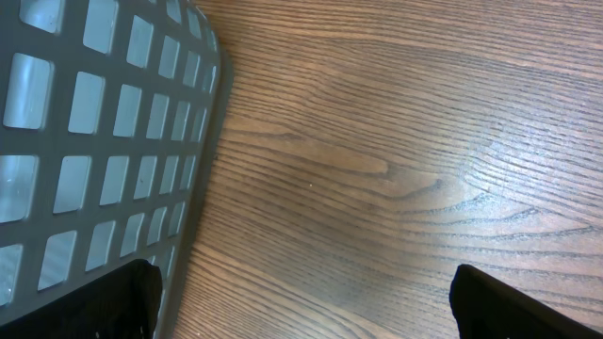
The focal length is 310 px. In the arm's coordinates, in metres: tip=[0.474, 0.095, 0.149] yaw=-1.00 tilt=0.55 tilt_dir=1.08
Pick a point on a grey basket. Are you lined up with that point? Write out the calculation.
Grey basket: at (116, 66)
Spot straight below the gripper: (357, 216)
Offset right in the image ≈ -0.093 m
Offset up in the image ≈ 0.081 m
Image right, in the arm's axes = (cos(yaw), sin(yaw)) = (cos(-1.00), sin(-1.00)) = (0.540, -0.841)
Image up, in the arm's axes = (-sin(yaw), cos(yaw)) = (0.841, 0.540)
Move = offset right × image right + offset up × image up = -0.093 × (0.540, -0.841) + 0.081 × (0.841, 0.540) = (0.018, 0.122) m
Target = tip + move = (0.474, 0.095) + (0.018, 0.122) = (0.492, 0.217) m
Distance to move = √(0.018² + 0.122²) = 0.123 m
Lined up (within 0.02 m)? 0.123 ≥ 0.02, so no
